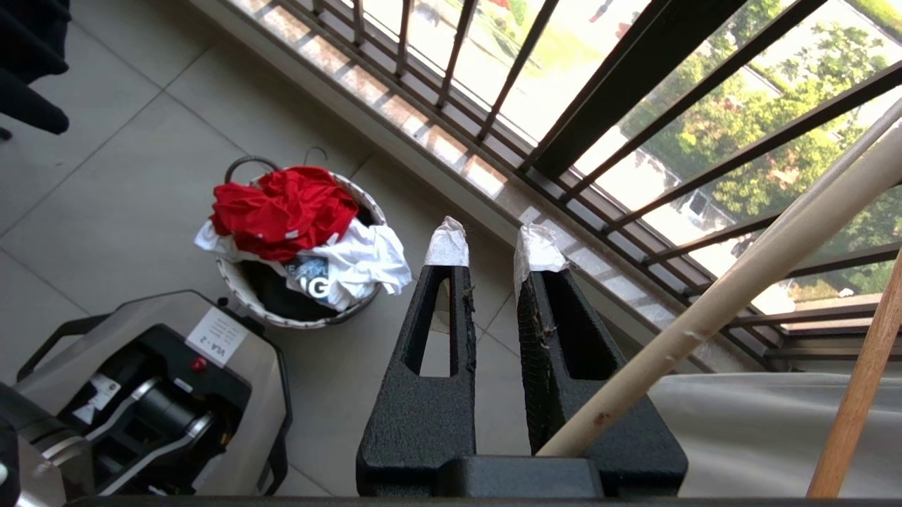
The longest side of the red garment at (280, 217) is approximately twenty-nine centimetres.
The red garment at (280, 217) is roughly eighteen centimetres across.
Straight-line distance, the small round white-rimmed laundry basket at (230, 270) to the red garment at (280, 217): nineteen centimetres.
